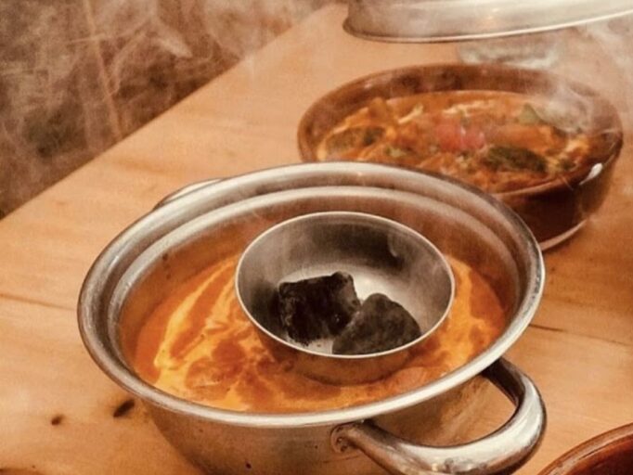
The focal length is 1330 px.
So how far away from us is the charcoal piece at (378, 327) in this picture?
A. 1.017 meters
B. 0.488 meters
B.
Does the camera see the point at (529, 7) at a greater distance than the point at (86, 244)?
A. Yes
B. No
B.
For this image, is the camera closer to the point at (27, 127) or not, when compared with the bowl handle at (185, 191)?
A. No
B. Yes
A.
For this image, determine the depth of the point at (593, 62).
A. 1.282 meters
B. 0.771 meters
B.
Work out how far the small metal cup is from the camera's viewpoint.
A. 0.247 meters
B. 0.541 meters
B.
